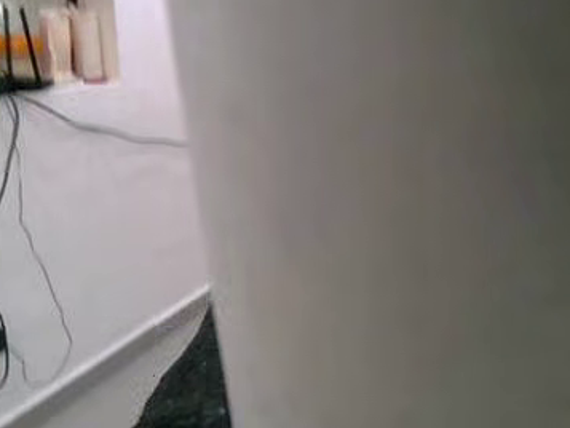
**How far back from the lens is the spot at (254, 337)?
(A) 3 inches (B) 2 inches (C) 5 inches (D) 6 inches**
B

**How far is the spot at (281, 74) from where the picture was taken?
(A) 2 inches (B) 3 inches (C) 1 inch**
A

**What is the distance between the camera and the spot at (486, 240)?
(A) 2 inches (B) 3 inches (C) 1 inch**
A

**Could you work out the distance between the spot at (254, 337) and the spot at (369, 95)?
(A) 1 inch (B) 2 inches**
A

